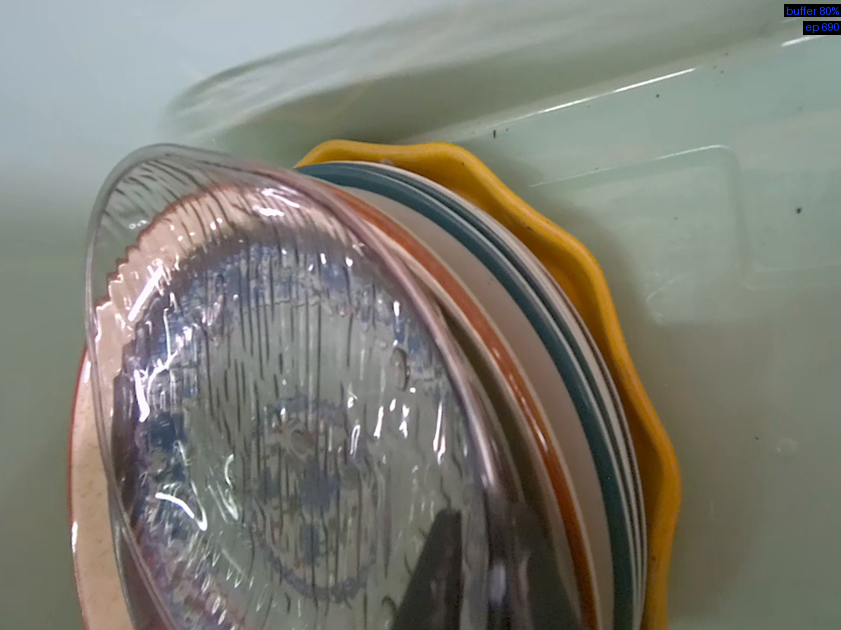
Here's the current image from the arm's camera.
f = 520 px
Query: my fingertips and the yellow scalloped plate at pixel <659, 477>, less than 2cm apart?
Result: no
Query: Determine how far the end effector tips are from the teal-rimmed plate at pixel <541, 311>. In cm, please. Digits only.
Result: 4
